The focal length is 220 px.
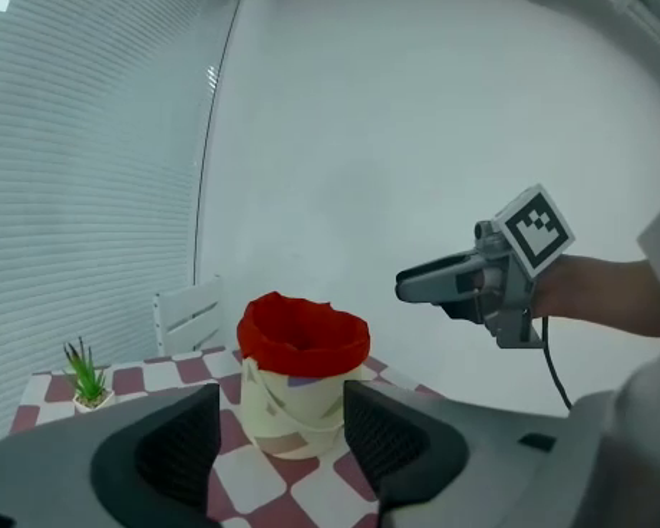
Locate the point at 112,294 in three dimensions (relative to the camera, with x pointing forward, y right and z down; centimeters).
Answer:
(39.8, -57.8, 7.4)

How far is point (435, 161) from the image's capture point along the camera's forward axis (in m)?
0.810

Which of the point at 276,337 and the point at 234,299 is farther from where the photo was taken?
the point at 234,299

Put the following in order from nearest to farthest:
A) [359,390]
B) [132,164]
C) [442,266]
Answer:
[359,390]
[442,266]
[132,164]

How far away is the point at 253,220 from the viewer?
0.965 meters

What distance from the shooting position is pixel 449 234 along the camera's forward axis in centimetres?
82.6

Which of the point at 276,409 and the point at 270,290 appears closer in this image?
the point at 276,409

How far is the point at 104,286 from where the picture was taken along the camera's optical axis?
1.220 feet

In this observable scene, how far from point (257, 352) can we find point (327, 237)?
2.382ft

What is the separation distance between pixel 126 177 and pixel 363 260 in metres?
0.855

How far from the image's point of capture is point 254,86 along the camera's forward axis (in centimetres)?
89.2

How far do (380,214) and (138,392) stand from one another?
3.025ft

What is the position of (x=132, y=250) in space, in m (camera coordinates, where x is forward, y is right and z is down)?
(0.454, -0.547, -0.050)

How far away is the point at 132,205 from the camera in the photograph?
436 millimetres

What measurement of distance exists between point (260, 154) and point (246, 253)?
18.91 inches

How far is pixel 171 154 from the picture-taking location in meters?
0.530

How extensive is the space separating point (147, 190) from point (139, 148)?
0.402 feet

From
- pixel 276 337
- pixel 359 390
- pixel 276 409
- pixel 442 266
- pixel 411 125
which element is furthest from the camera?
pixel 411 125

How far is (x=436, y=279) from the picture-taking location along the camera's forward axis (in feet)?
0.726

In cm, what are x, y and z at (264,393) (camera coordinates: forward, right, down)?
(22.9, -7.5, 16.0)

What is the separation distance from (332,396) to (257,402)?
99mm

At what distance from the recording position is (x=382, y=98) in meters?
0.813
